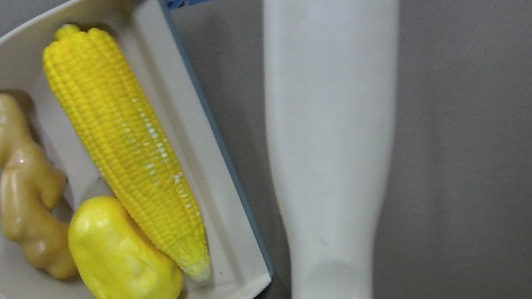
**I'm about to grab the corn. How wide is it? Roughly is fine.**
2 inches.

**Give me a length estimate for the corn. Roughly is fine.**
8 inches.

